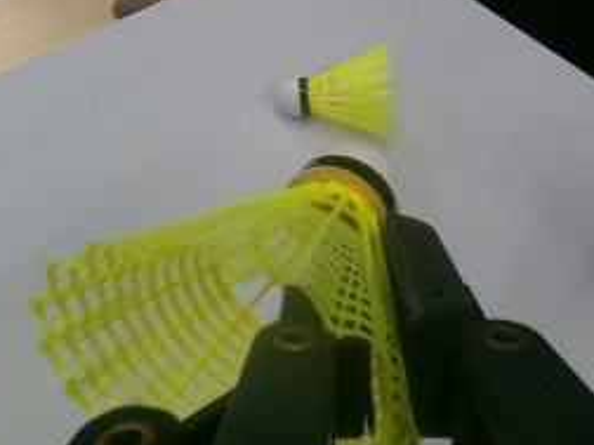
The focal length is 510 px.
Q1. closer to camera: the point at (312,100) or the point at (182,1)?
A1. point at (312,100)

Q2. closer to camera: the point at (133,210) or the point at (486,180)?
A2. point at (133,210)

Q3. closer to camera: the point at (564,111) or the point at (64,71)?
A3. point at (64,71)

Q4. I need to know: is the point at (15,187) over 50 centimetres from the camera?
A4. no

